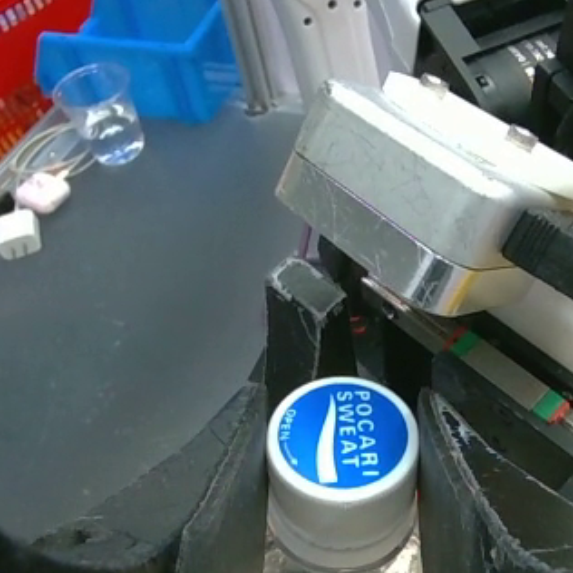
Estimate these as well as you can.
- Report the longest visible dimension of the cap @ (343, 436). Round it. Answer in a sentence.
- The true length of the cap @ (343, 436), not its pixel size, is 3 cm.
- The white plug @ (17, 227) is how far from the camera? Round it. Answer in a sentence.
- The white plug @ (17, 227) appears at a camera distance of 77 cm.
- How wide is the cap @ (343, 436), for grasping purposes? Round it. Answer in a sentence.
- The width across the cap @ (343, 436) works out to 2 cm.
